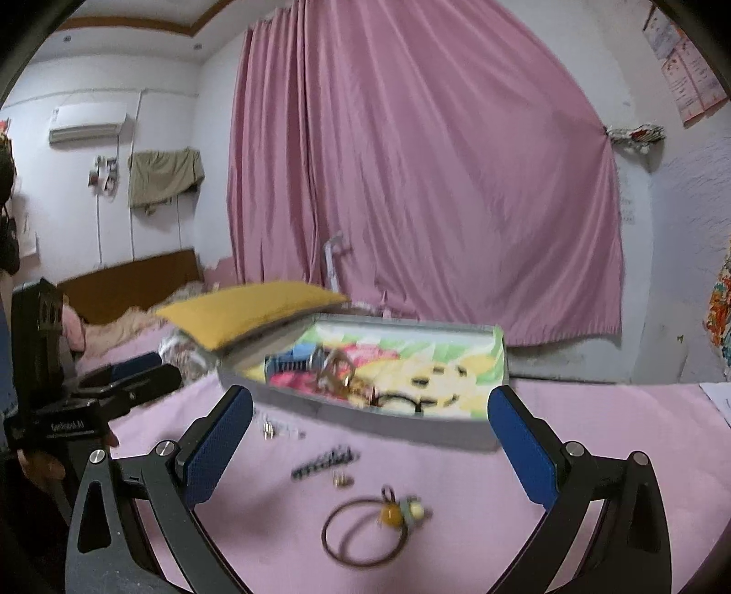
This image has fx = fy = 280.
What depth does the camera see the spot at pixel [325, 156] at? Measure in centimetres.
About 146.6 cm from the camera.

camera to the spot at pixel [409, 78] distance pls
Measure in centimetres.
It's about 106.6 cm away.

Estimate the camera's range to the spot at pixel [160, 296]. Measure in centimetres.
Estimated at 204.2 cm.

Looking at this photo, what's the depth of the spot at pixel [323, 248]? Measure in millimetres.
About 1602 mm.

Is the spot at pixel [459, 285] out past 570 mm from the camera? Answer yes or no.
yes

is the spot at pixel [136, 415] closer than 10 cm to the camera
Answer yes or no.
no

